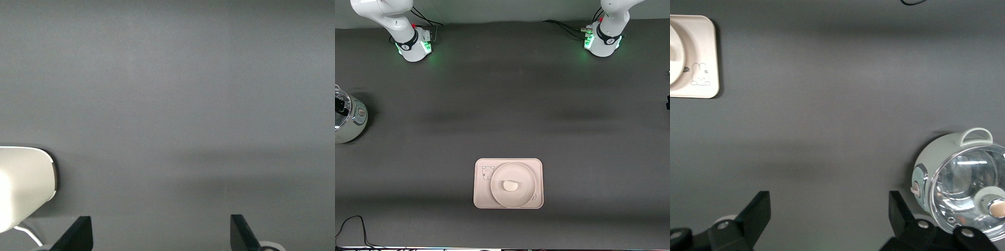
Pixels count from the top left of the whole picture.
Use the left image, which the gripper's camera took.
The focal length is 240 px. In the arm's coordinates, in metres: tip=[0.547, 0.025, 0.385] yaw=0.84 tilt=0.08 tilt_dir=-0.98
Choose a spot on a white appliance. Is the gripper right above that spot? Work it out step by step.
White appliance: at (12, 187)
Where the gripper would land: (176, 139)
Error right in the image ≈ -0.288 m
Error up in the image ≈ -0.056 m
Image right, in the arm's axes = (cos(yaw), sin(yaw)) = (cos(0.84), sin(0.84)) = (0.667, 0.745)
Image up, in the arm's axes = (-sin(yaw), cos(yaw)) = (-0.745, 0.667)
Move = error right × image right + error up × image up = -0.288 × (0.667, 0.745) + (-0.056) × (-0.745, 0.667) = (-0.150, -0.252) m
New position = tip + move = (0.547, 0.025) + (-0.150, -0.252) = (0.397, -0.227) m
Distance to move = √((-0.150)² + (-0.252)²) = 0.293 m
Lined up (within 0.02 m)? 0.293 ≥ 0.02, so no
